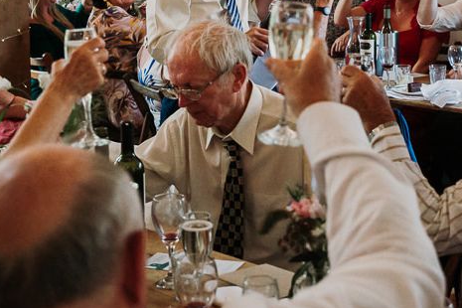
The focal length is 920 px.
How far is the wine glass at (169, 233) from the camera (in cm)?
213.5
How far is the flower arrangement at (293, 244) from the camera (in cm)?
166.9
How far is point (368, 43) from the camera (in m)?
4.699
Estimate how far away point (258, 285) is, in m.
1.752
